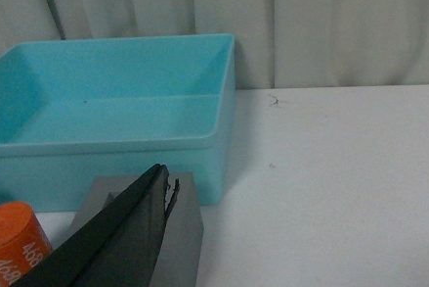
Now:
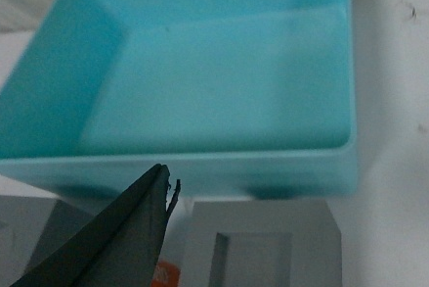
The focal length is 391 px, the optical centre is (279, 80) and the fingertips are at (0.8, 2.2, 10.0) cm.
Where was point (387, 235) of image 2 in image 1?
[238, 228]
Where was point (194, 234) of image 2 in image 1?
[91, 193]
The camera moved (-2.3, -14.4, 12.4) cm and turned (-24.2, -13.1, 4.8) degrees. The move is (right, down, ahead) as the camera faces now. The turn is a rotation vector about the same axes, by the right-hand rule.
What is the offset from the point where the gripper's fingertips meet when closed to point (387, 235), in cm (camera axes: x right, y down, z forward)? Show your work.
Same point in image 1: (238, 228)
Lens distortion: small
Corrected for the turn = (238, 228) rotated by (24.2, 13.1, -4.8) degrees = (334, 55)
Parallax in y = 55 - 235 = -180 px
Pixels from centre = 55 - 80 = -25 px
Depth = (focal length × move down - pixels from centre × move ahead) / parallax = (391 × (-14.4) - (-25) × 12.4) / (-180) = (-5630.4 - (-310)) / (-180) = -5320.4 / (-180) = 29.6 cm
Right of the camera ≈ 8.3 cm
Down from the camera ≈ 11.9 cm
Offset = (right, down, depth) - fingertips = (8.3, 11.9, 29.6) - (0.8, 2.2, 10.0) = (7.5, 9.7, 19.6) cm
Between the fingers? no
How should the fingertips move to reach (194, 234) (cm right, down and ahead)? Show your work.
Same point in image 1: (91, 193)
Lens distortion: small
Corrected for the turn = (91, 193) rotated by (24.2, 13.1, -4.8) degrees = (199, 32)
Parallax in y = 32 - 234 = -202 px
Pixels from centre = 32 - 80 = -48 px
Depth = (focal length × move down - pixels from centre × move ahead) / parallax = (391 × (-14.4) - (-48) × 12.4) / (-202) = (-5630.4 - (-595.2)) / (-202) = -5035.2 / (-202) = 24.9 cm
Right of the camera = (x - centre x) × depth / focal length = (194 - 279) × 24.9 / 391 = -5.4 cm
Down from the camera = (y - centre y) × depth / focal length = (234 - 80) × 24.9 / 391 = 9.8 cm
Offset = (right, down, depth) - fingertips = (-5.4, 9.8, 24.9) - (0.8, 2.2, 10.0) = (-6.2, 7.6, 14.9) cm
Between the fingers? no
